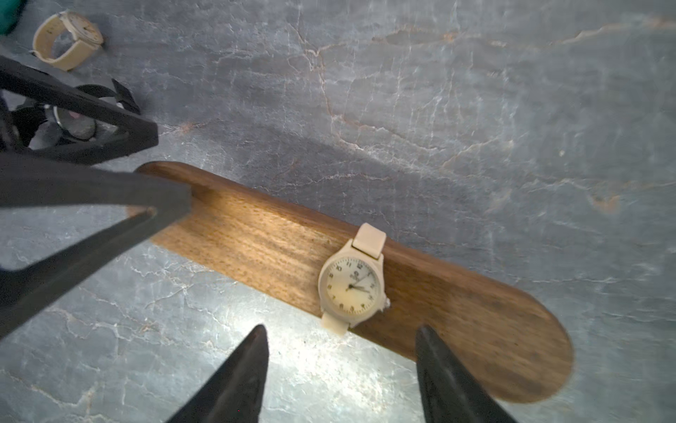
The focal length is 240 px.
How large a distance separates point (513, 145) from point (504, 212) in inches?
2.08

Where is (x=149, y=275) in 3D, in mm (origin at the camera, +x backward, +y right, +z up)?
(-231, -186, -64)

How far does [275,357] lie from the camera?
0.204 meters

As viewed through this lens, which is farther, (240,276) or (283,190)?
(283,190)

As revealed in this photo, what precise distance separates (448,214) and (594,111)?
0.457 feet

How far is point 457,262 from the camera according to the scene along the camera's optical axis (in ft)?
0.631

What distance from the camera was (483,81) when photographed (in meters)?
0.206

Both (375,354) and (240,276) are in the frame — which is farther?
(375,354)

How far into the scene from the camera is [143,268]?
232 mm

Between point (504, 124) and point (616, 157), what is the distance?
8.5 cm

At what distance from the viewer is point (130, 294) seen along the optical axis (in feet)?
0.758

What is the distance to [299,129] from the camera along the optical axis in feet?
0.741

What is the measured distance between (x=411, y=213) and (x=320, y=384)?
6.01 inches

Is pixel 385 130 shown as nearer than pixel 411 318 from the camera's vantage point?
No

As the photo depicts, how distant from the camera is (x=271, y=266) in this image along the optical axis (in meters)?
0.130

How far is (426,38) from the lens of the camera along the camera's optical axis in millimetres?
218

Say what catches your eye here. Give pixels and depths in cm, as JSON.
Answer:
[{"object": "watch", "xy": [351, 284], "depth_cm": 11.4}]

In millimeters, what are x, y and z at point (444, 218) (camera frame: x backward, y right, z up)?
(-198, 88, -10)
